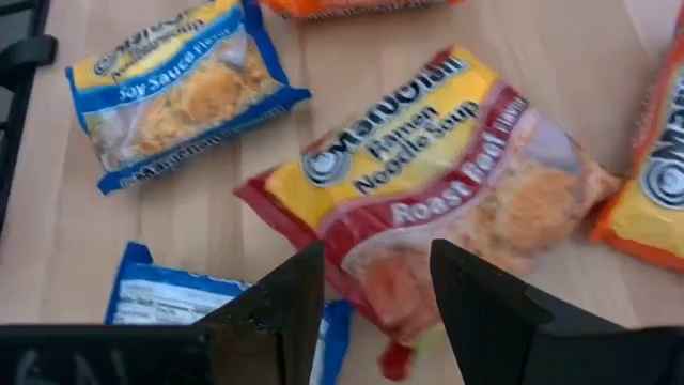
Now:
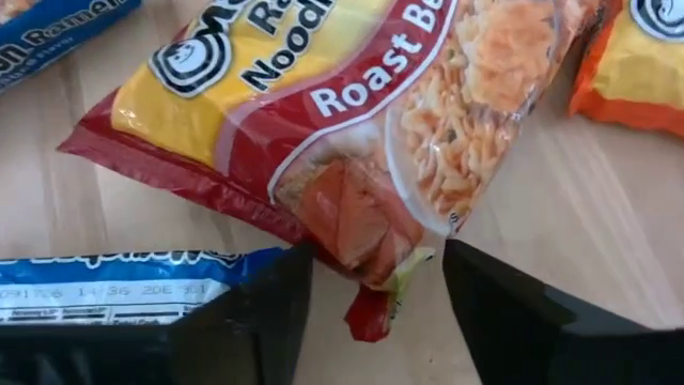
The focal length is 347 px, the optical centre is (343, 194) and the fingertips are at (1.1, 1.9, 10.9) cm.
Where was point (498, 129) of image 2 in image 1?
[514, 256]
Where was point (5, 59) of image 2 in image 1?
[207, 143]
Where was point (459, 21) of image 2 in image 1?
[501, 180]
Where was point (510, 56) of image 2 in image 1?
[534, 208]
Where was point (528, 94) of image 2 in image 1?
[542, 237]
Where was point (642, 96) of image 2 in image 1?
[647, 241]
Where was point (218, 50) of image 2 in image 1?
[342, 163]
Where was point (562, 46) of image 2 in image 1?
[578, 208]
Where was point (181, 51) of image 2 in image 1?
[319, 157]
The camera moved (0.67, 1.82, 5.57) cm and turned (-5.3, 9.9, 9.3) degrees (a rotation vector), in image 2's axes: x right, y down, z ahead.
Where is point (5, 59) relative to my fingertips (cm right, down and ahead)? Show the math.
In image 1: (207, 143)
Lens distortion: small
Without the rotation = (207, 143) rotated by (5.3, -9.9, -9.3) degrees = (119, 134)
Shift in x = 119 − 5 = 114 px
Pixels from centre = 119 − 343 = -224 px
Depth = (focal length × move right − pixels from centre × move ahead) / shift = (347 × 0.67 − (-224) × 5.57) / 114 = (232.49 − (-1247.68)) / 114 = 1480.17 / 114 = 13.0 cm
Right of the camera = (x − centre x) × depth / focal length = (5 − 343) × 13.0 / 347 = -12.7 cm
Down from the camera = (y − centre y) × depth / focal length = (59 − 194) × 13.0 / 347 = -5.1 cm
Offset = (right, down, depth) − fingertips = (-12.7, -5.1, 13.0) − (1.1, 1.9, 10.9) = (-13.8, -7.0, 2.1) cm
Between the fingers? no
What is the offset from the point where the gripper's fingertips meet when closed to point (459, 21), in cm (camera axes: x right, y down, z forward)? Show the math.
In image 1: (501, 180)
Lens distortion: small
Without the rotation = (501, 180) rotated by (5.3, -9.9, -9.3) degrees = (428, 130)
Shift in y = 130 − 21 = 109 px
Pixels from centre = 130 − 194 = -64 px
Depth = (focal length × move down − pixels from centre × move ahead) / shift = (347 × 1.82 − (-64) × 5.57) / 109 = (631.54 − (-356.48)) / 109 = 988.02 / 109 = 9.1 cm
Right of the camera = (x − centre x) × depth / focal length = (459 − 343) × 9.1 / 347 = 3.0 cm
Down from the camera = (y − centre y) × depth / focal length = (21 − 194) × 9.1 / 347 = -4.5 cm
Offset = (right, down, depth) − fingertips = (3.0, -4.5, 9.1) − (1.1, 1.9, 10.9) = (1.9, -6.4, -1.8) cm
Between the fingers? no
